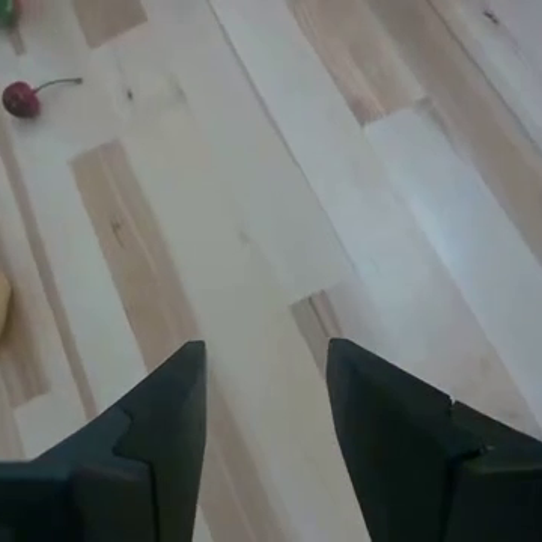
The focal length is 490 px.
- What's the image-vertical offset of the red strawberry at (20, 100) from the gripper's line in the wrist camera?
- 5.1cm up
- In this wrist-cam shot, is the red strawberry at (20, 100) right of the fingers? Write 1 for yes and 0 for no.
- 0
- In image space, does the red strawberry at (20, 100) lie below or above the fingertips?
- above
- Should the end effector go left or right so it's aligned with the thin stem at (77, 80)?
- left
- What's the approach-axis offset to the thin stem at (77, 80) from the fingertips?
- around 27.3cm
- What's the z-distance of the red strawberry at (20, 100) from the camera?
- around 32.6cm
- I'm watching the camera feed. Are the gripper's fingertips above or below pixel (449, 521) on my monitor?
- above
